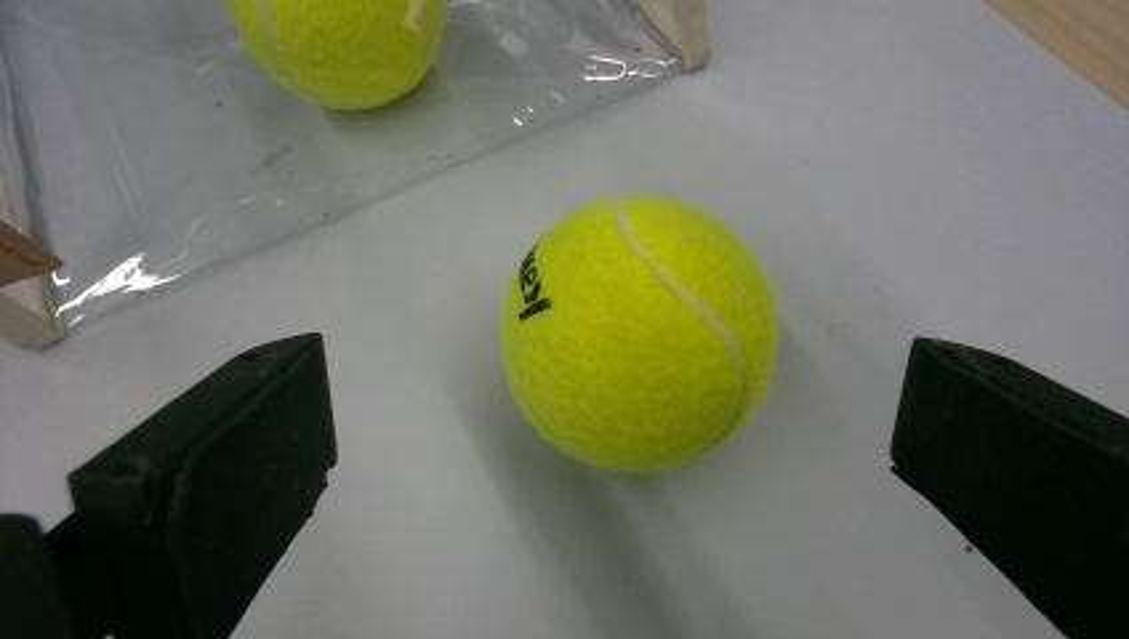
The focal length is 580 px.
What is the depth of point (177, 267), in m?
0.19
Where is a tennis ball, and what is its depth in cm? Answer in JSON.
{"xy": [640, 331], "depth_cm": 11.2}
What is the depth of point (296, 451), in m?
0.08
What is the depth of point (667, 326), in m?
0.11
